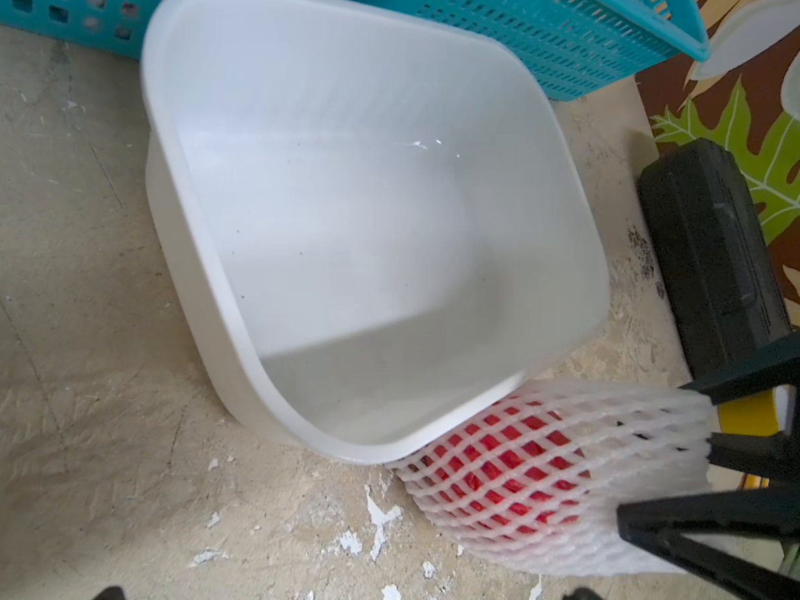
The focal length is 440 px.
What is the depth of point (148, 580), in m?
0.157
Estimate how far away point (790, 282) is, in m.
0.540
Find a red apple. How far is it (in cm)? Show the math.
Location: (504, 454)
Opposite edges: (440, 521), (570, 441)
Span in pixels = √((570 - 440)² + (521 - 441)²) = 153 px
Actual span ≈ 6.6 cm
Depth = focal length × actual span / span in pixels = 440 × 6.6 / 153 = 19.0 cm
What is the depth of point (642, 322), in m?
0.436
